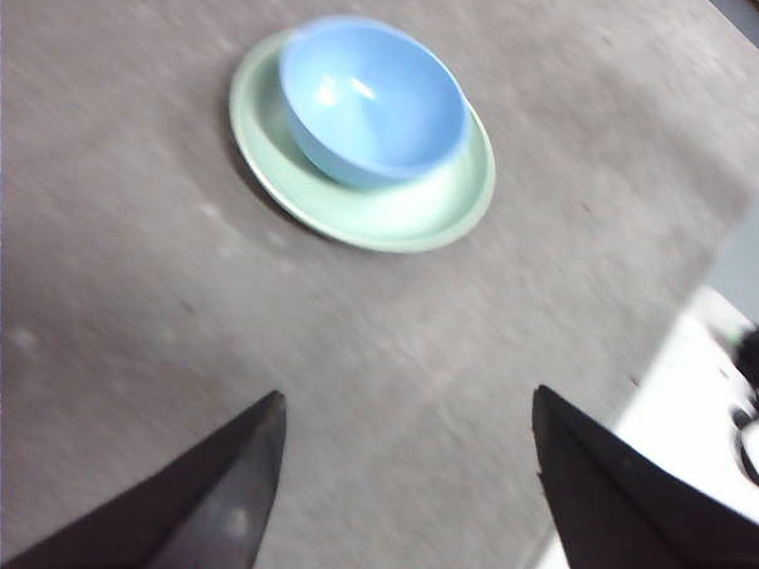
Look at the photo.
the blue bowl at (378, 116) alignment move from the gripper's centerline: left by 27 mm; up by 26 mm
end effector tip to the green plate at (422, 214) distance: 315 mm
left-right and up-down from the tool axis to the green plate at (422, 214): right by 8 mm; down by 41 mm
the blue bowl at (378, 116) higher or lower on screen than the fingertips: higher
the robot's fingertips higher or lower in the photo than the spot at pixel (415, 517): higher
